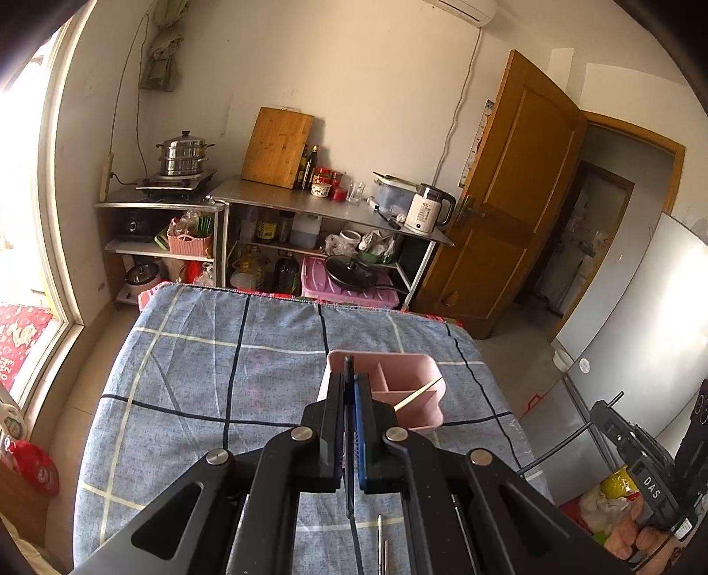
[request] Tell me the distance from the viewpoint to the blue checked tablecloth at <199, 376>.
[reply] 0.378 m
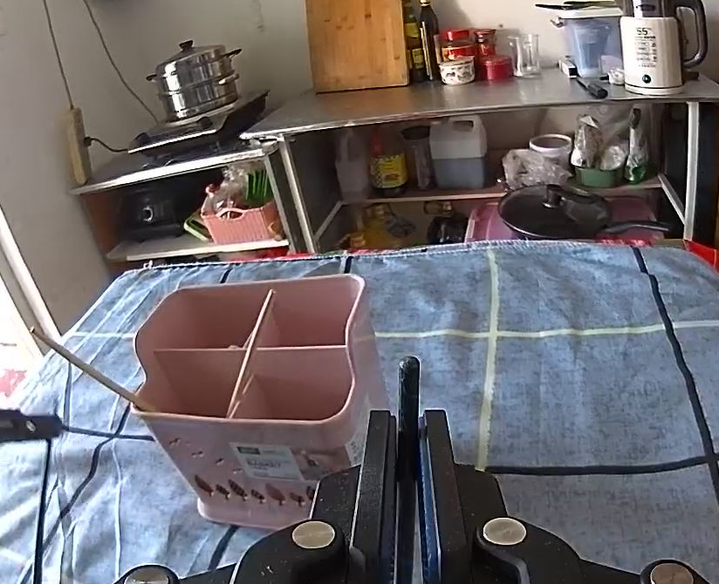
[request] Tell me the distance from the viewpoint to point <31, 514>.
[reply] 0.380 m
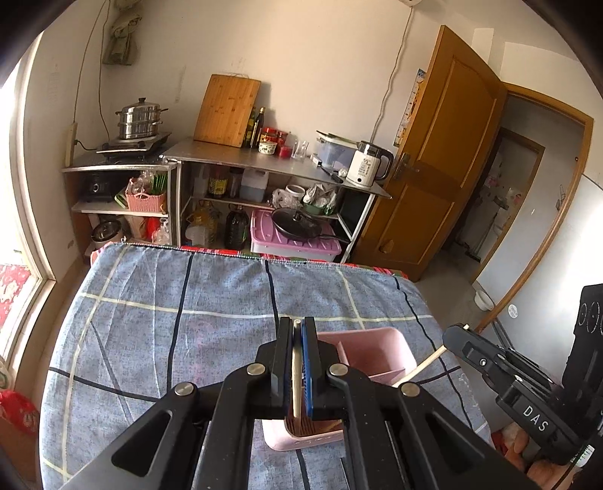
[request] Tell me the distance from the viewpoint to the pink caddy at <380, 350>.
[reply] 0.255 m
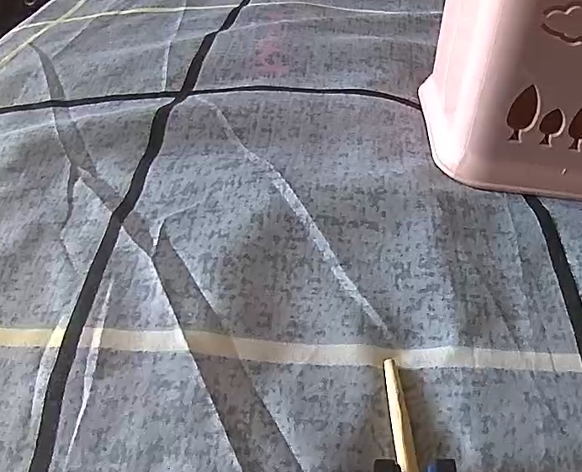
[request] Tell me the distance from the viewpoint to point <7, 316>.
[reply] 0.158 m
